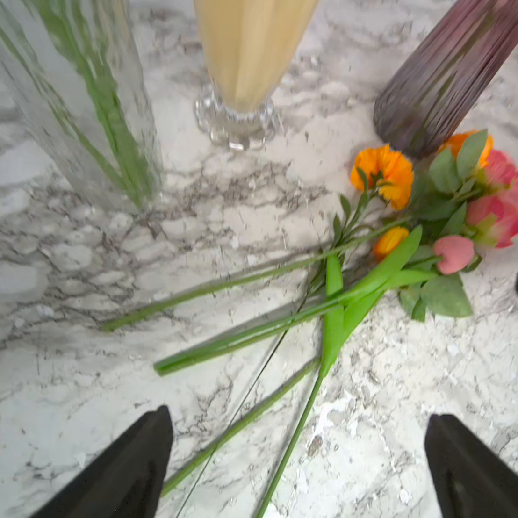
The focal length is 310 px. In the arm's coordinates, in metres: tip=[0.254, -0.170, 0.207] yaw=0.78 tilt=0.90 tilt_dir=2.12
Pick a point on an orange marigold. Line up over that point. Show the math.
Orange marigold: pixel (387, 174)
Where the gripper would land: (233, 403)
Error right in the image ~ 0.148 m
Error up in the image ~ 0.216 m
Image right, in the arm's axes = (cos(yaw), sin(yaw)) = (cos(0.78), sin(0.78)) = (0.711, 0.703)
Image up, in the arm's axes = (-sin(yaw), cos(yaw)) = (-0.703, 0.711)
Move = error right * image right + error up * image up = 0.148 * (0.711, 0.703) + 0.216 * (-0.703, 0.711) = (-0.047, 0.258) m
New position = tip + move = (0.254, -0.170) + (-0.047, 0.258) = (0.207, 0.088) m
Length of the move = sqrt((-0.047)**2 + 0.258**2) = 0.262 m
Lined up before the move (within 0.02 m)? 0.262 >= 0.02, so no
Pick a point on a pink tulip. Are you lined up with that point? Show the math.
Pink tulip: pixel (455, 252)
Where the gripper would land: (233, 403)
Error right in the image ~ 0.213 m
Error up in the image ~ 0.133 m
Image right, in the arm's axes = (cos(yaw), sin(yaw)) = (cos(0.78), sin(0.78)) = (0.711, 0.703)
Image up, in the arm's axes = (-sin(yaw), cos(yaw)) = (-0.703, 0.711)
Move = error right * image right + error up * image up = 0.213 * (0.711, 0.703) + 0.133 * (-0.703, 0.711) = (0.058, 0.244) m
New position = tip + move = (0.254, -0.170) + (0.058, 0.244) = (0.312, 0.074) m
Length of the move = sqrt(0.058**2 + 0.244**2) = 0.251 m
Lined up (within 0.02 m)? 0.251 >= 0.02, so no
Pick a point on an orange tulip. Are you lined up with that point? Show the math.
Orange tulip: pixel (390, 240)
Where the gripper would land: (233, 403)
Error right in the image ~ 0.151 m
Error up in the image ~ 0.149 m
Image right, in the arm's axes = (cos(yaw), sin(yaw)) = (cos(0.78), sin(0.78)) = (0.711, 0.703)
Image up, in the arm's axes = (-sin(yaw), cos(yaw)) = (-0.703, 0.711)
Move = error right * image right + error up * image up = 0.151 * (0.711, 0.703) + 0.149 * (-0.703, 0.711) = (0.003, 0.212) m
New position = tip + move = (0.254, -0.170) + (0.003, 0.212) = (0.257, 0.042) m
Length of the move = sqrt(0.003**2 + 0.212**2) = 0.212 m
Lined up (within 0.02 m)? 0.212 >= 0.02, so no
